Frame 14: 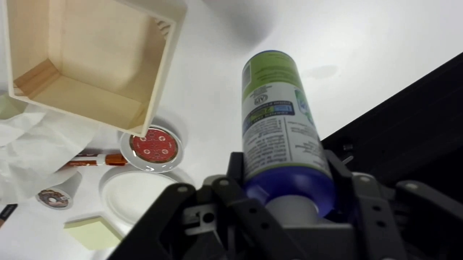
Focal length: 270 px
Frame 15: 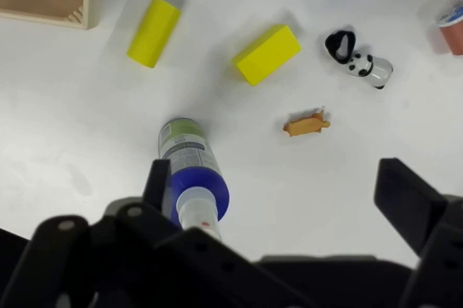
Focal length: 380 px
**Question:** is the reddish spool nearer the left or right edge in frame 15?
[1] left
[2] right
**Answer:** [2]

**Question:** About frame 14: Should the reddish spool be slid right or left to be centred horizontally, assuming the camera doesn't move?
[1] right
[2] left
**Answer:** [1]

